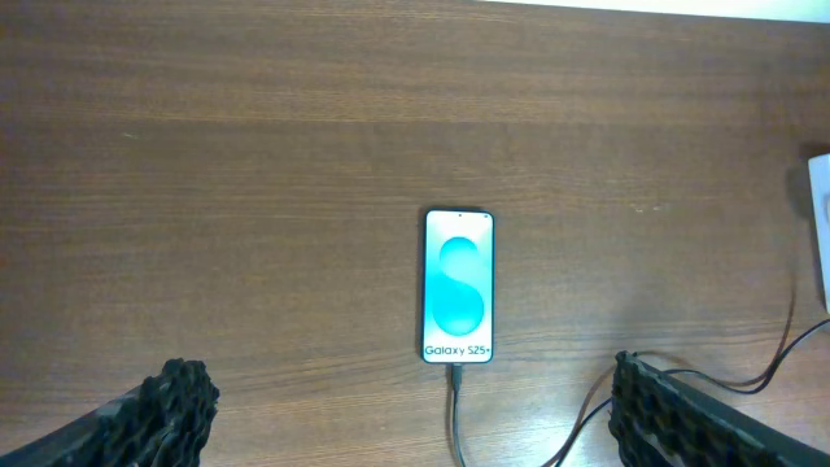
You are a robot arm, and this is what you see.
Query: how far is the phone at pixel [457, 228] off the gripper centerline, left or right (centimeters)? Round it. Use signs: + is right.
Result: 4
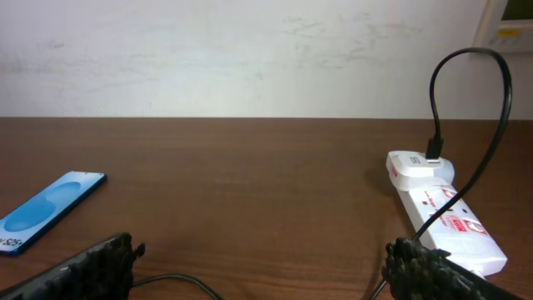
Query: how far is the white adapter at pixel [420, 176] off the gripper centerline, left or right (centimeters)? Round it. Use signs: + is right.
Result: 19
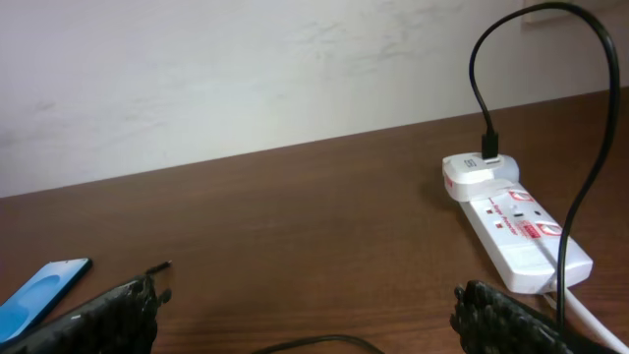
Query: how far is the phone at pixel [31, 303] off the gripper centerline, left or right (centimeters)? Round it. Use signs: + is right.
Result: -33
